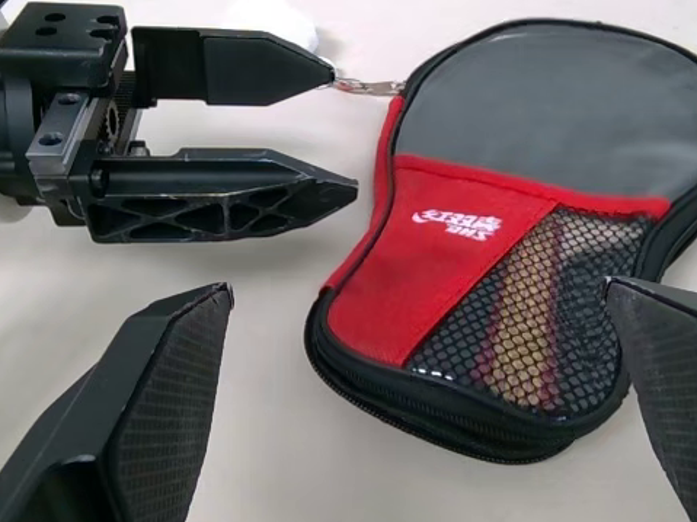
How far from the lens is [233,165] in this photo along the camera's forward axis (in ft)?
0.61

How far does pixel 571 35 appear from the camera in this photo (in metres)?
0.35

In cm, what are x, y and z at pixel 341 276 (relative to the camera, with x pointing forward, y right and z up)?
(24.4, -0.3, -0.7)

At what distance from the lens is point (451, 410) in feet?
0.67

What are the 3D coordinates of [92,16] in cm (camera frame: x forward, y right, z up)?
(19.8, -8.8, 8.5)

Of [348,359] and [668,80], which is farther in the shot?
[668,80]

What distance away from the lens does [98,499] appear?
6.0 cm

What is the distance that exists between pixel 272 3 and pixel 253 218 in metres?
0.23

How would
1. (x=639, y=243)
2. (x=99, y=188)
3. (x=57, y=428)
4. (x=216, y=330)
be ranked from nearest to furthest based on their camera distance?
1. (x=57, y=428)
2. (x=216, y=330)
3. (x=99, y=188)
4. (x=639, y=243)

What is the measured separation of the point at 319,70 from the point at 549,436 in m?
0.17

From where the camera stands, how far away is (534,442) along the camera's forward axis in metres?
0.20

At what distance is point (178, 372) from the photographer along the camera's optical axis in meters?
0.08

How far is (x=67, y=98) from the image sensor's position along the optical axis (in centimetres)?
18.2

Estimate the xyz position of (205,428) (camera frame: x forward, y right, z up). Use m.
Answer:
(0.092, -0.023, -0.026)

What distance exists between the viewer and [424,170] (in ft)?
0.92

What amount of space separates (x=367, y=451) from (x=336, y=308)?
56mm

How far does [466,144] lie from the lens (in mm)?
294

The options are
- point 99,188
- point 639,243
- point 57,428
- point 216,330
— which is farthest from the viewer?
point 639,243

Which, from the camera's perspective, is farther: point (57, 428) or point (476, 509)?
point (476, 509)

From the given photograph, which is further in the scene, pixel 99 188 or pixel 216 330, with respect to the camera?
pixel 99 188

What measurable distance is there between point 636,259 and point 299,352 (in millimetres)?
145

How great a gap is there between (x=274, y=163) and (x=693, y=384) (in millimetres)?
142

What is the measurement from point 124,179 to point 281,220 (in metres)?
0.06
